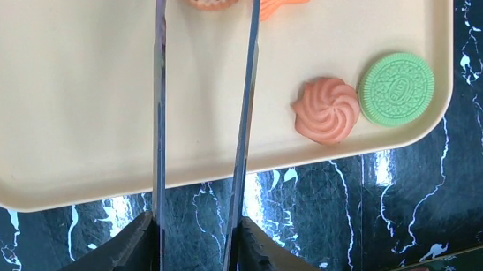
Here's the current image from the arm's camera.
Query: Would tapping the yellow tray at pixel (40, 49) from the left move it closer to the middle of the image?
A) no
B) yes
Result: B
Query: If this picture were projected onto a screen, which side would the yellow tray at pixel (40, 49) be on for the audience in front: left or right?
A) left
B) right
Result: A
